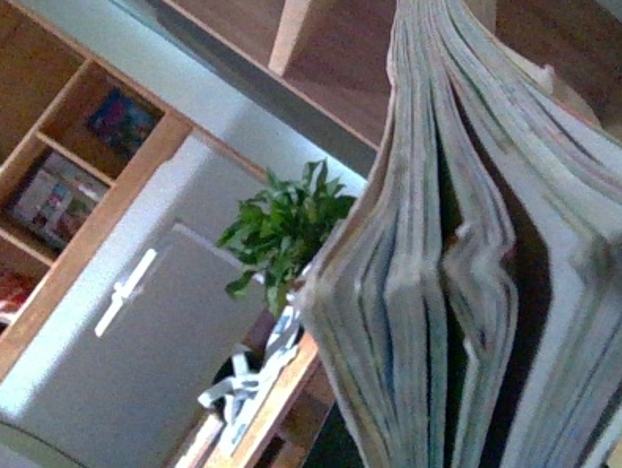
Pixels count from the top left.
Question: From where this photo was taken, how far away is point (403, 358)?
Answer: 6.5 centimetres

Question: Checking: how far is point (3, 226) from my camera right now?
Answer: 156.6 centimetres

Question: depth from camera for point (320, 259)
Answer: 7.0 centimetres

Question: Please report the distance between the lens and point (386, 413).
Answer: 6.7 centimetres

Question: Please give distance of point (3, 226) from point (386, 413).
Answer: 167.0 centimetres

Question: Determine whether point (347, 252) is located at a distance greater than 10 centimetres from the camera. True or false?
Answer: False

